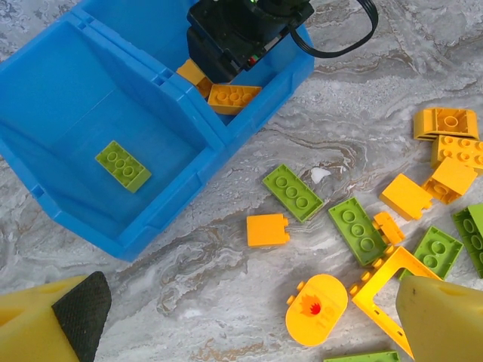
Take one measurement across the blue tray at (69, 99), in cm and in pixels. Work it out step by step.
Physical size ≈ 24.7 cm
Opposite edges: (58, 19), (216, 171)
Size in pixels = √((216 − 58)² + (171 − 19)²) = 219 px
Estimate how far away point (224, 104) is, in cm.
36.6
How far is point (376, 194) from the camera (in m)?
0.318
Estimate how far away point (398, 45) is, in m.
0.389
